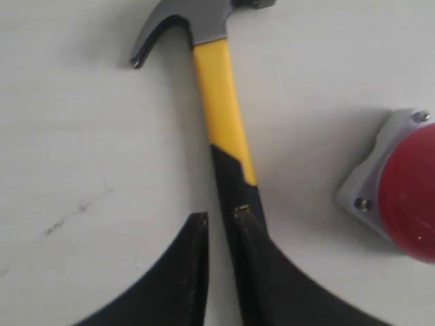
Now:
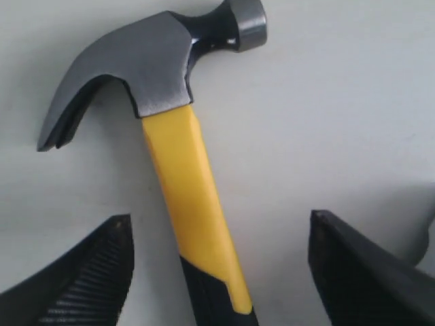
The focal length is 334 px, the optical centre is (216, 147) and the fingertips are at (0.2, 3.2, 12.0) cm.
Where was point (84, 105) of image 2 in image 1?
[157, 38]
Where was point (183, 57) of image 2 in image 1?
[224, 5]
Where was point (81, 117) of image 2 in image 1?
[152, 48]
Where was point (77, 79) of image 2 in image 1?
[157, 17]
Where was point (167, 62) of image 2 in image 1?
[214, 9]
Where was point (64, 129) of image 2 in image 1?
[143, 53]
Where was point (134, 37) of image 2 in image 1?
out of view
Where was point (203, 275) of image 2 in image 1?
[225, 155]
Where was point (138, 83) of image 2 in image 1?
[195, 21]
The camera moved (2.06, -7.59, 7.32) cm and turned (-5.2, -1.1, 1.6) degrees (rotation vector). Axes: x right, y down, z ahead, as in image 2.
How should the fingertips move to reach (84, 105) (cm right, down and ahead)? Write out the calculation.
In image 1: (157, 38)
Lens distortion: small
Corrected for the turn = (157, 38) rotated by (5.2, 1.1, -1.6) degrees = (158, 5)
Shift in y = 5 − 105 = -100 px
Pixels from centre = 5 − 147 = -142 px
Depth = (focal length × move down − pixels from centre × move ahead) ÷ shift = (334 × (-7.59) − (-142) × 7.32) ÷ (-100) = (-2535.06 − (-1039.44)) ÷ (-100) = -1495.62 ÷ (-100) = 15.0 cm
Right of the camera = (x − centre x) × depth ÷ focal length = (84 − 216) × 15.0 ÷ 334 = -5.9 cm
Down from the camera = (y − centre y) × depth ÷ focal length = (105 − 147) × 15.0 ÷ 334 = -1.9 cm
From the fingertips = (right, down, depth) − fingertips = (-5.9, -1.9, 15.0) − (0.2, 3.2, 12.0) = (-6.1, -5.1, 3.0) cm
Between the fingers? no
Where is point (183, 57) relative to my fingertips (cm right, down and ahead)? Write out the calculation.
In image 1: (224, 5)
Lens distortion: small
Corrected for the turn = (224, 5) rotated by (5.2, 1.1, -1.6) degrees = (226, -33)
Shift in y = -33 − 57 = -90 px
Pixels from centre = -33 − 147 = -180 px
Depth = (focal length × move down − pixels from centre × move ahead) ÷ shift = (334 × (-7.59) − (-180) × 7.32) ÷ (-90) = (-2535.06 − (-1317.6)) ÷ (-90) = -1217.46 ÷ (-90) = 13.5 cm
Right of the camera = (x − centre x) × depth ÷ focal length = (183 − 216) × 13.5 ÷ 334 = -1.3 cm
Down from the camera = (y − centre y) × depth ÷ focal length = (57 − 147) × 13.5 ÷ 334 = -3.6 cm
From the fingertips = (right, down, depth) − fingertips = (-1.3, -3.6, 13.5) − (0.2, 3.2, 12.0) = (-1.5, -6.8, 1.5) cm
Between the fingers? no
